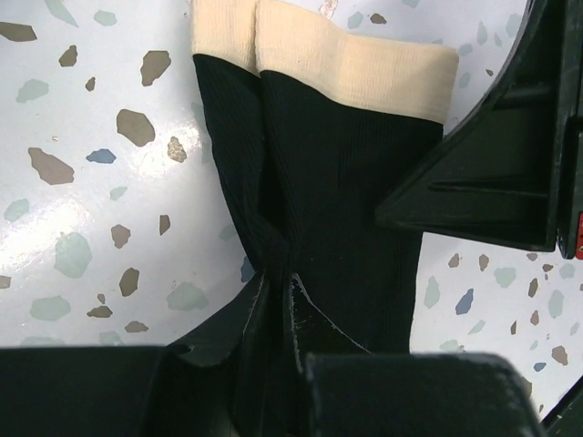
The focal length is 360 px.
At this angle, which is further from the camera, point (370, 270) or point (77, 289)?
point (370, 270)

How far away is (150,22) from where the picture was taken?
0.546 feet

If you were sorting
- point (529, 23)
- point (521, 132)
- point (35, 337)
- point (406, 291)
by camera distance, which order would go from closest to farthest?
point (529, 23)
point (521, 132)
point (35, 337)
point (406, 291)

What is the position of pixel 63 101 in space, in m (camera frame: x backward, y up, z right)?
(-0.158, 0.054, -0.105)

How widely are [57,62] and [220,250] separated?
112 millimetres

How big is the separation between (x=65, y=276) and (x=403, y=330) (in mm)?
179

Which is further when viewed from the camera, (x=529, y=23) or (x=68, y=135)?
(x=68, y=135)

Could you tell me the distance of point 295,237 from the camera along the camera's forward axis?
16.1cm

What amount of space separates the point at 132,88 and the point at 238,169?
67 mm

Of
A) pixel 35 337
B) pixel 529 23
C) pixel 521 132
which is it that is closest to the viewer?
pixel 529 23

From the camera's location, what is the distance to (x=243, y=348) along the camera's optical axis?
7.3 cm

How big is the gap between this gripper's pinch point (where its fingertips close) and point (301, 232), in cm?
3.1

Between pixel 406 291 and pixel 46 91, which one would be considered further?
pixel 406 291

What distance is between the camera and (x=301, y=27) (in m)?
0.17

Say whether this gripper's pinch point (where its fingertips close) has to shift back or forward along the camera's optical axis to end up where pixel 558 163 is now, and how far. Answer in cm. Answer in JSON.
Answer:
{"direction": "back", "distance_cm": 2.2}

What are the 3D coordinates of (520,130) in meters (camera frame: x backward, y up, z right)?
(-0.139, 0.036, 0.088)

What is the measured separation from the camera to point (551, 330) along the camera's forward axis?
0.26 m

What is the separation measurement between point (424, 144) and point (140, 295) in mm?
167

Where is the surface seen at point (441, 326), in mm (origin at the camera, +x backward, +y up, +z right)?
(-230, -69, 94)

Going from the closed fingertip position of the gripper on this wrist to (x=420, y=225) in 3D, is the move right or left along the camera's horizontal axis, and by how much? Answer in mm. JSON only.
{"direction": "right", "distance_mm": 69}

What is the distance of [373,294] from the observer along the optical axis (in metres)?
0.20

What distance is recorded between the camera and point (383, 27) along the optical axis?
0.20 metres

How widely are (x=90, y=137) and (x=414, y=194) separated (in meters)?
0.15

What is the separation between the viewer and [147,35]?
16.6 centimetres

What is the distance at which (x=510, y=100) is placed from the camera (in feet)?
0.43

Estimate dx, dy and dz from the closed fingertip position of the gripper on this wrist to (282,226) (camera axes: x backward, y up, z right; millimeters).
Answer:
(-13, 22, 2)

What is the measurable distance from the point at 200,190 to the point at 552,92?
0.500 ft
